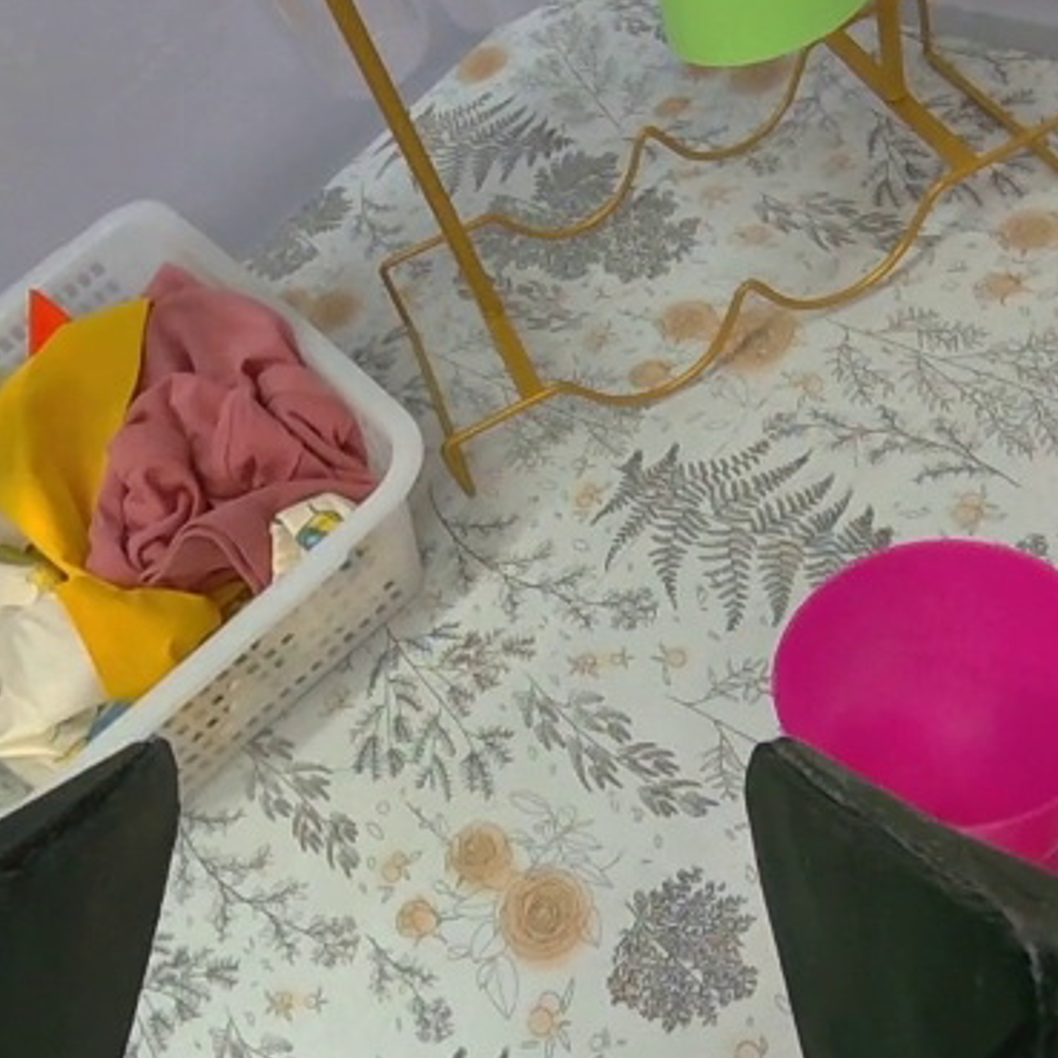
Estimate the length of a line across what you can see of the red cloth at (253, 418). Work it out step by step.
Actual span ~ 13.7 cm
Edge pixels: (213, 586), (278, 315)
Span in the image = sqrt((278 - 213)**2 + (586 - 315)**2) = 279 px
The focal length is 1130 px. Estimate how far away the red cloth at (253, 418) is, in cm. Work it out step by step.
Distance from the camera = focal length * actual span / span in the image = 1130 * 13.7 / 279 = 55.5 cm
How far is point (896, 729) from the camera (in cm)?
35.9
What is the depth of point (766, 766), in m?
0.14
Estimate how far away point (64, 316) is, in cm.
65.5
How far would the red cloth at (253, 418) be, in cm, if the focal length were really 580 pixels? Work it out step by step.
Distance from the camera = focal length * actual span / span in the image = 580 * 13.7 / 279 = 28.5 cm
